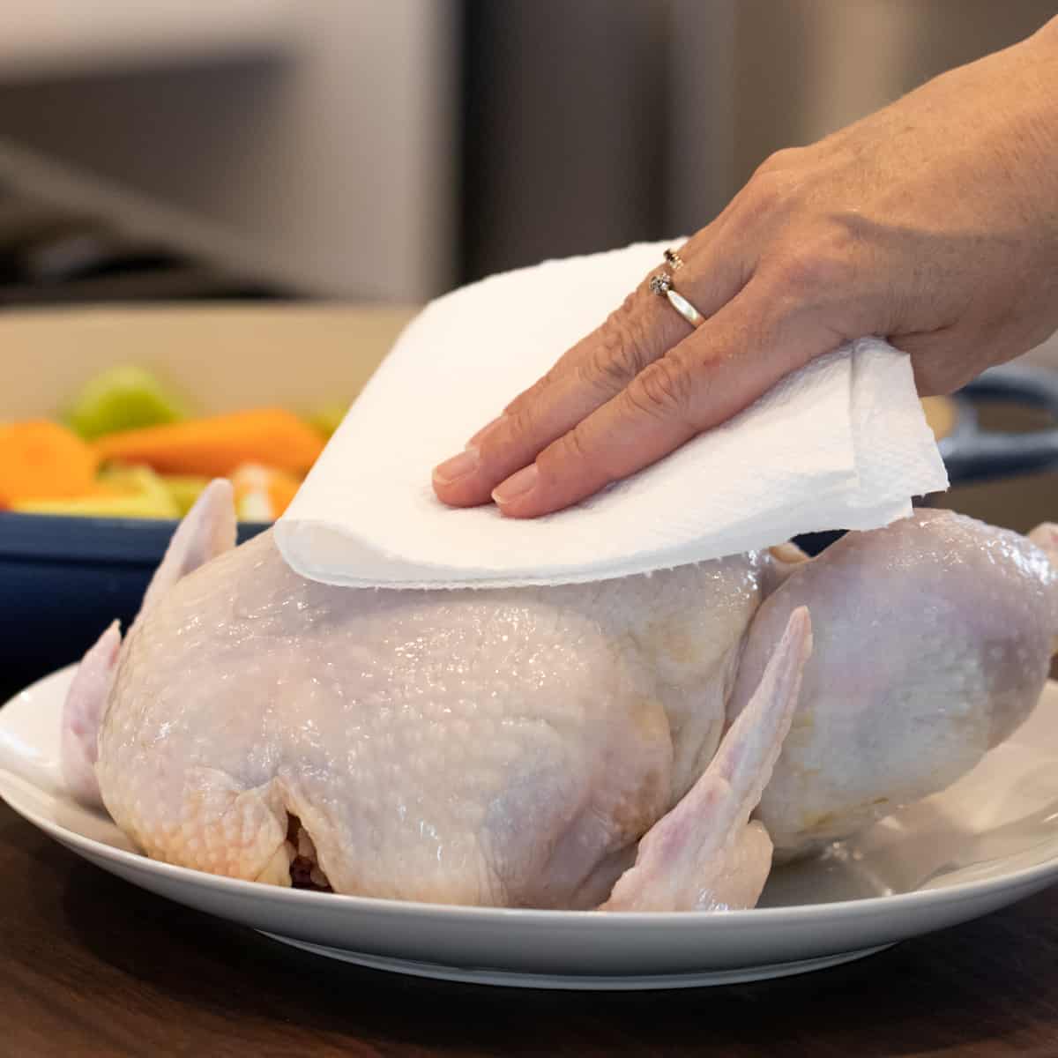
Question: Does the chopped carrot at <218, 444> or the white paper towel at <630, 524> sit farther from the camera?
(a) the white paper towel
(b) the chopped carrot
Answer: (b) the chopped carrot

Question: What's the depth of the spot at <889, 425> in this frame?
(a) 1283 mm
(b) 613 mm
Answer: (b) 613 mm

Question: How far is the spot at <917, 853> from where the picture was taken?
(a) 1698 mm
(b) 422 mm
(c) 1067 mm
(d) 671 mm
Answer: (d) 671 mm

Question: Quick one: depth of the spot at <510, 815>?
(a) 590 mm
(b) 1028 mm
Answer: (a) 590 mm

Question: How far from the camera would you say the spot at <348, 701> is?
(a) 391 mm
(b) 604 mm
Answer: (b) 604 mm

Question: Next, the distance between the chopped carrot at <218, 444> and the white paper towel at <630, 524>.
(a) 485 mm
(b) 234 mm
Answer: (a) 485 mm

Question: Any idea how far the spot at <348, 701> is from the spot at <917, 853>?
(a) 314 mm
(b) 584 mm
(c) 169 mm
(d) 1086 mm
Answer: (c) 169 mm

